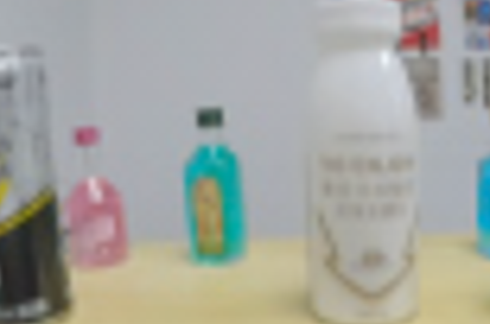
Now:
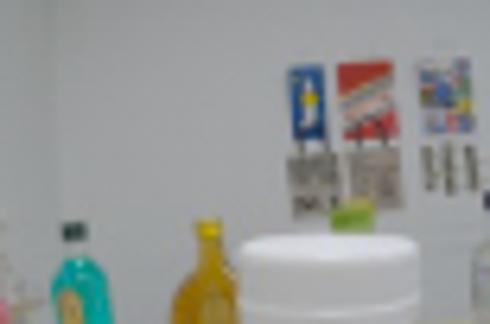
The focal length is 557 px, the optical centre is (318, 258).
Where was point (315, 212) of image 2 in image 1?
hidden
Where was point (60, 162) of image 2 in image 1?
[94, 62]
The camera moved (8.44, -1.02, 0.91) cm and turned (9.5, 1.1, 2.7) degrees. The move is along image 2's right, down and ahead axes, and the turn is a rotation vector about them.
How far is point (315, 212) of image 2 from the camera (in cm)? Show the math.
Same point in image 1: hidden, so can't triangulate
Depth by eye ≈ 204.3 cm
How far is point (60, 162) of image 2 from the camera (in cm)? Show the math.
Same point in image 1: (94, 62)
Lens distortion: too large to triangulate
Depth by eye ≈ 203.9 cm
